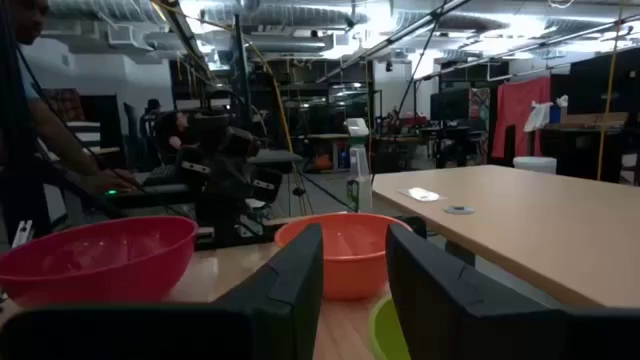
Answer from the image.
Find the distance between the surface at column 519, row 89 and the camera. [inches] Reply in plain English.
The camera is separated from the surface at column 519, row 89 by 140.7 inches.

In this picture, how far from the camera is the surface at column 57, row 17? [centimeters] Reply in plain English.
In this image, the depth of the surface at column 57, row 17 is roughly 371.0 centimeters.

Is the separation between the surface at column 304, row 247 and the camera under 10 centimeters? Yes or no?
Yes.

